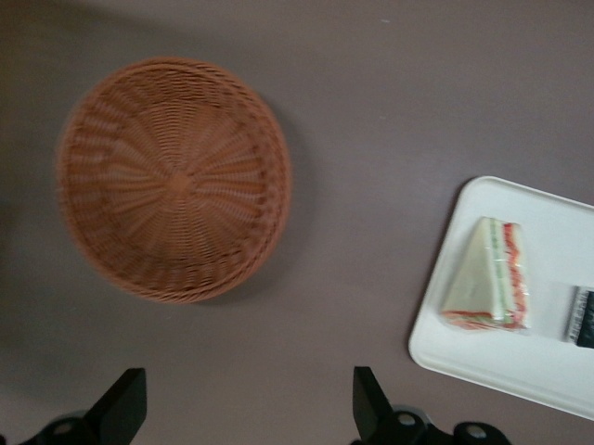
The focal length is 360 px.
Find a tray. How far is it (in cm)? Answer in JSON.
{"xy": [557, 218], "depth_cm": 45.8}
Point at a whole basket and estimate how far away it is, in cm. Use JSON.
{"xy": [172, 176], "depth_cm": 47.2}
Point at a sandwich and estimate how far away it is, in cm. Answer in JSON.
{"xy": [488, 279], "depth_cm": 41.1}
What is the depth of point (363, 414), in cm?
12.5
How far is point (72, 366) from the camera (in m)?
0.510
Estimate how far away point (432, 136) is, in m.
0.461
